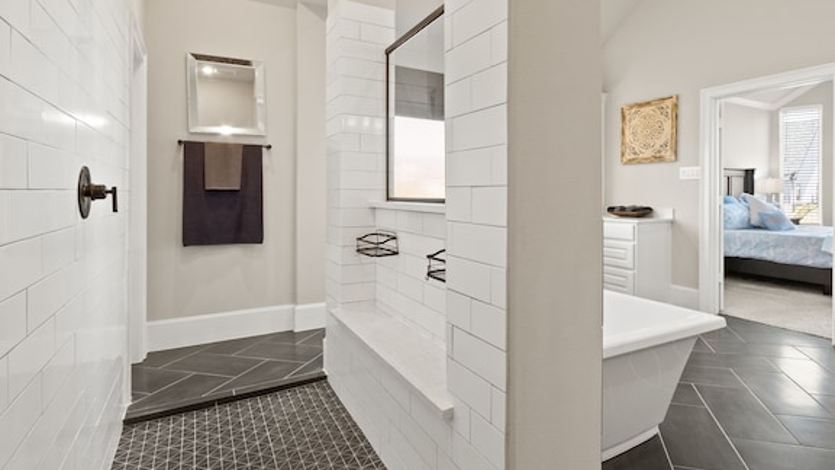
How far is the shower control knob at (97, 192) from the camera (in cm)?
138.0
